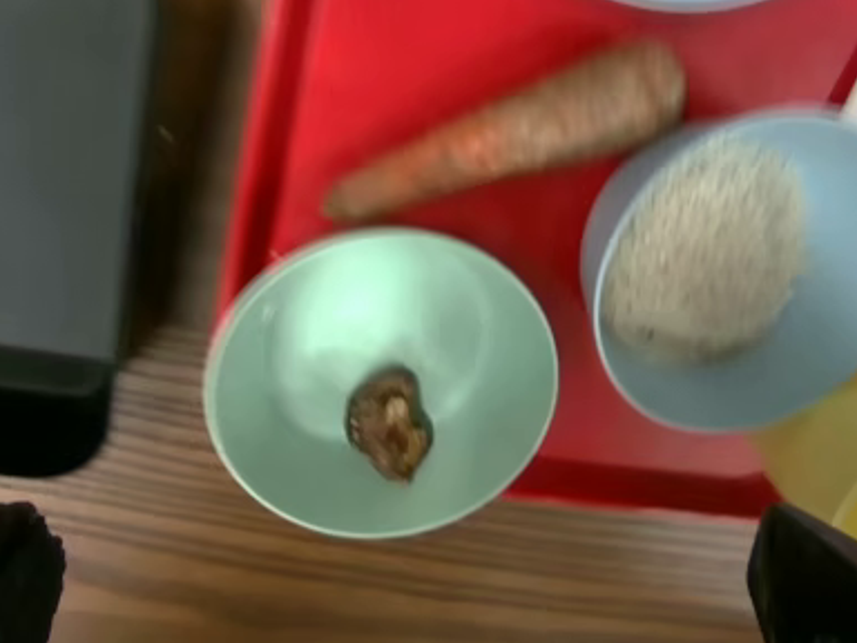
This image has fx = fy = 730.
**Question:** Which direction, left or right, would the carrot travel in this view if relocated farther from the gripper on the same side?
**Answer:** right

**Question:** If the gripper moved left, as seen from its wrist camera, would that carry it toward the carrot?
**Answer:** no

